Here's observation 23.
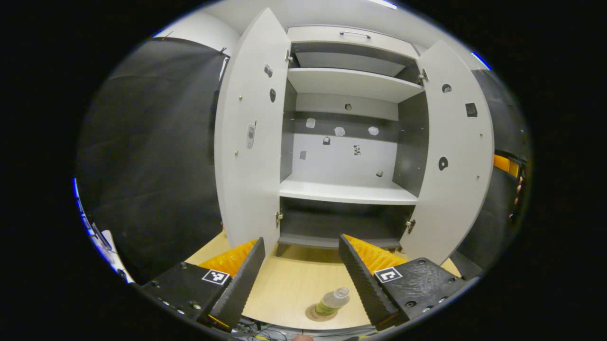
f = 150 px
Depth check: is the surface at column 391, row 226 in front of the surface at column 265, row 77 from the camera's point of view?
no

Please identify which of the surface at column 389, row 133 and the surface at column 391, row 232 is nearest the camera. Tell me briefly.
That's the surface at column 391, row 232.

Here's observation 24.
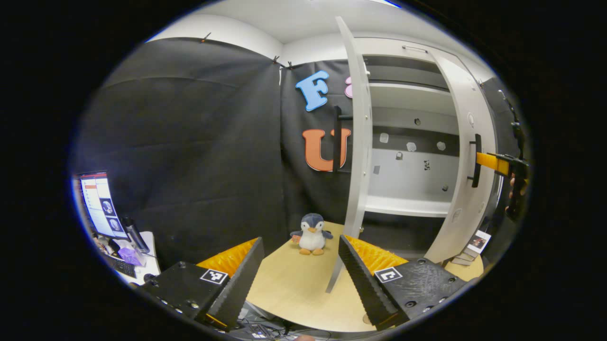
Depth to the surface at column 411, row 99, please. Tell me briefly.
Estimated at 39.9 centimeters.

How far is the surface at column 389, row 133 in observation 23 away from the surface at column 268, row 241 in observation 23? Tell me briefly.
About 67.9 centimeters apart.

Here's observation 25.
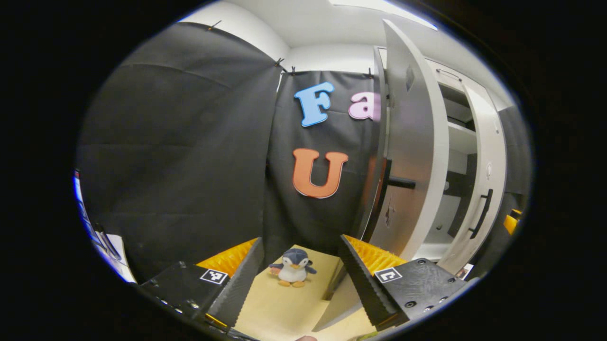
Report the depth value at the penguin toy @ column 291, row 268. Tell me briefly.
I'd say 47.7 centimeters.

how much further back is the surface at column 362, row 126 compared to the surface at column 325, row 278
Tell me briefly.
Close to 21.1 centimeters.

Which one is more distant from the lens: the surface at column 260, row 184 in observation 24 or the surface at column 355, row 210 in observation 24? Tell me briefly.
The more distant is the surface at column 260, row 184 in observation 24.

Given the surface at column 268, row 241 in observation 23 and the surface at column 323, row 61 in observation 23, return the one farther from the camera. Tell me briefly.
The surface at column 323, row 61 in observation 23 is further away.

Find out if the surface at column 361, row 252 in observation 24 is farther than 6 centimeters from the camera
yes

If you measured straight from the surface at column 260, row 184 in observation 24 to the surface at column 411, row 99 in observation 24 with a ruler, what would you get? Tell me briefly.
89.2 centimeters or so.

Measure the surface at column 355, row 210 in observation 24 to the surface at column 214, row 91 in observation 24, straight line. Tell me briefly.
It's about 83.2 centimeters.

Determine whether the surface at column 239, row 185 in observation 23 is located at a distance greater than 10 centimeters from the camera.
yes

